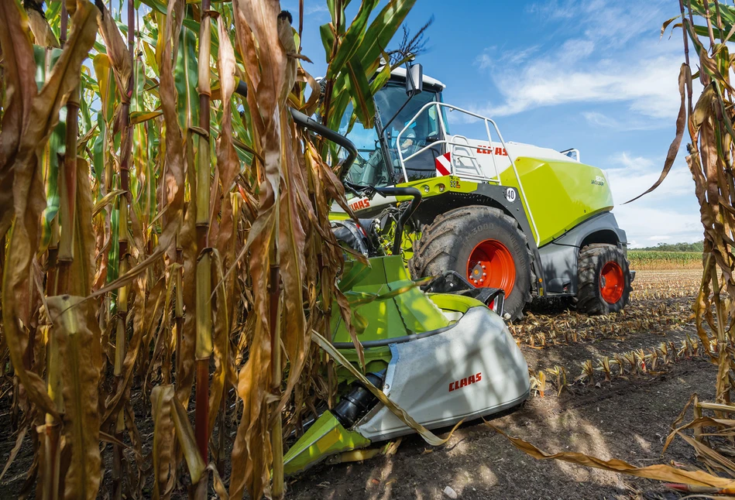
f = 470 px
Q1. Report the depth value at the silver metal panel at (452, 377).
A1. It's 2.85 m away.

